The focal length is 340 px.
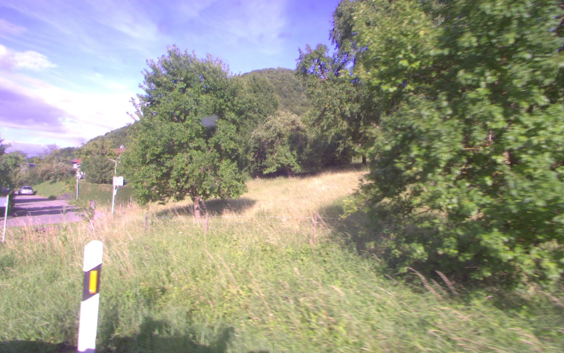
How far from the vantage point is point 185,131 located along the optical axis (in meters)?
14.4

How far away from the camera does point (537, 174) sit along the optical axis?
351 centimetres

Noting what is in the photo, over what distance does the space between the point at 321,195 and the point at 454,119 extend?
17587mm

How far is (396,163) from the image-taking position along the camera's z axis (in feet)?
18.5

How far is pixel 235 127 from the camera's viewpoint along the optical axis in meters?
15.2

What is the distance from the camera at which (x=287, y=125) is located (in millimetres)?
38478

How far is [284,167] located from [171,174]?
2565cm

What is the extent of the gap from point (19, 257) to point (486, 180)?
836cm

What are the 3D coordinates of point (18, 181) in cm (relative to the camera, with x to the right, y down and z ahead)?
(-2341, 48, 3089)

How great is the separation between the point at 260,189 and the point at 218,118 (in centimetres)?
1834

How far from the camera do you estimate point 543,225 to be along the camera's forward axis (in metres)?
3.43

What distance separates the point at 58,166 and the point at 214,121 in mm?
62720

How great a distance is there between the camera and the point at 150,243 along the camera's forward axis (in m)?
7.57

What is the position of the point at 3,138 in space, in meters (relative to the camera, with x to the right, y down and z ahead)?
(-20.90, -2.69, 26.24)

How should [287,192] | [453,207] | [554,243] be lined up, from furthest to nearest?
1. [287,192]
2. [453,207]
3. [554,243]

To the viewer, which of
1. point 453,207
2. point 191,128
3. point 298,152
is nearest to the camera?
point 453,207

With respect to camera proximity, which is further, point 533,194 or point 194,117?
point 194,117

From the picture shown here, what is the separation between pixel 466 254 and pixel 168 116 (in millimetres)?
12257

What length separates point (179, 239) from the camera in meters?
7.89

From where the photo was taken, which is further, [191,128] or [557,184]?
[191,128]

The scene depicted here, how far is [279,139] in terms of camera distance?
3797cm

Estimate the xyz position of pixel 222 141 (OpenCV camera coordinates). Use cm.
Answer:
(-252, -143, 1465)

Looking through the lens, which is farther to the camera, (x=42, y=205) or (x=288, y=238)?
(x=42, y=205)
